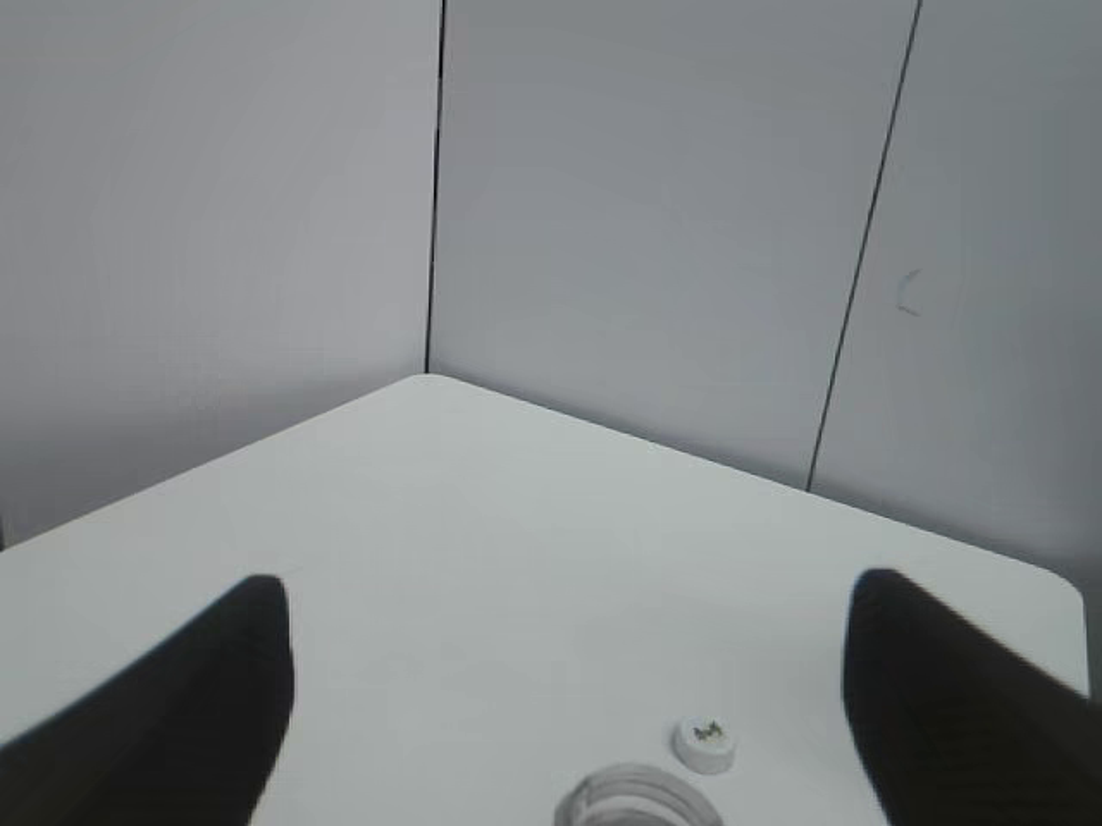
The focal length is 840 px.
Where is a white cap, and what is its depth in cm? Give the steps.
Position in the image: (701, 739)
Opposite edges: (674, 745), (734, 745)
Span in pixels = 734 - 674 = 60 px
Actual span ≈ 2.8 cm
Depth = focal length · actual span / span in pixels = 840 · 2.8 / 60 = 39.2 cm
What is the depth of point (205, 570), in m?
0.505
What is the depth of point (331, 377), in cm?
78.5
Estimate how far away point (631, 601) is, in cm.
51.8
